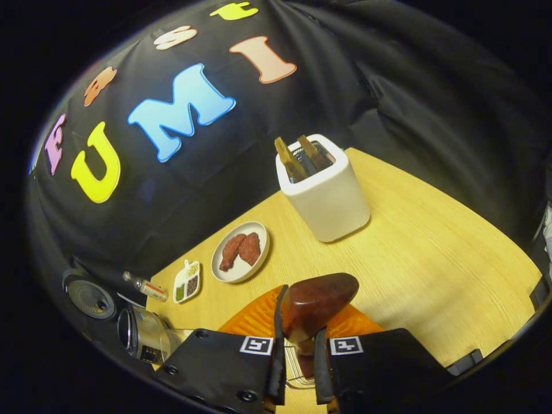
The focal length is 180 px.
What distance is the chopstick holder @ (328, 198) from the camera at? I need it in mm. That's 292 millimetres.
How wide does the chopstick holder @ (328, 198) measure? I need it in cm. Approximately 11.8 centimetres.
